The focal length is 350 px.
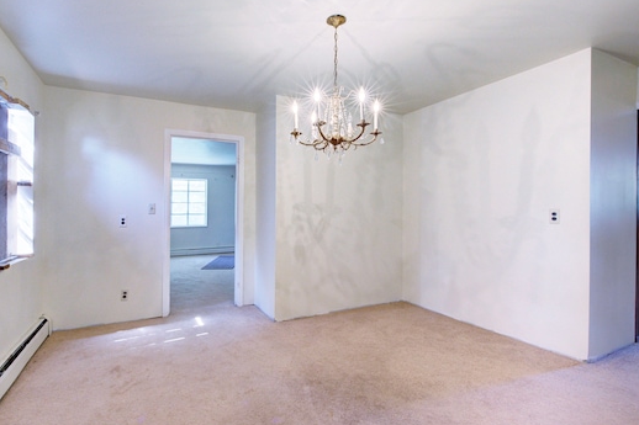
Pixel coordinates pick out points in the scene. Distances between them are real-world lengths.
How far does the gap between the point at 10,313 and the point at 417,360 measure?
123 inches

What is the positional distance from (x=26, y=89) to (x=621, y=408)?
483cm

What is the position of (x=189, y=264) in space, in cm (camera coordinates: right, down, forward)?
(-288, 115, 749)

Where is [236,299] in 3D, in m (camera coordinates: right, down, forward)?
(-1.06, 1.11, 4.30)

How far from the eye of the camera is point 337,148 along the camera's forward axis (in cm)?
246

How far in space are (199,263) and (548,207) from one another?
6.62 m

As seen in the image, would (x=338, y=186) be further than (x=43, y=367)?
Yes

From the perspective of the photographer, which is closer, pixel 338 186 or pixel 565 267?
pixel 565 267

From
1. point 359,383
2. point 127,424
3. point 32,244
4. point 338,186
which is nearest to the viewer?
point 127,424

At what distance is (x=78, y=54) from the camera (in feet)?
8.75

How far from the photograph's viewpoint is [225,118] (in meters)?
4.20

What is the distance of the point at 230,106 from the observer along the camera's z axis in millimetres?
4075

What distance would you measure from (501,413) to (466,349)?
3.33 ft

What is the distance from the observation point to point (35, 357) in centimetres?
265

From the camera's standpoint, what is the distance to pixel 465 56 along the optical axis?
2.96m

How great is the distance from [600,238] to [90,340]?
14.6ft

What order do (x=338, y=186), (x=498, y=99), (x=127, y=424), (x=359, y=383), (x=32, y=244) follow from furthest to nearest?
1. (x=338, y=186)
2. (x=498, y=99)
3. (x=32, y=244)
4. (x=359, y=383)
5. (x=127, y=424)

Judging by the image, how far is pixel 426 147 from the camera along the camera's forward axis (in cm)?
438

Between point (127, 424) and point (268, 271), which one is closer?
point (127, 424)

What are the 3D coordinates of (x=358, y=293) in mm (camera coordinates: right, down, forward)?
(465, 1013, 4340)

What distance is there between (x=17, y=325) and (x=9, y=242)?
0.66 m

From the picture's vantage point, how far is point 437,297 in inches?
166

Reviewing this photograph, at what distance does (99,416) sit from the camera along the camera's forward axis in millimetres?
1912
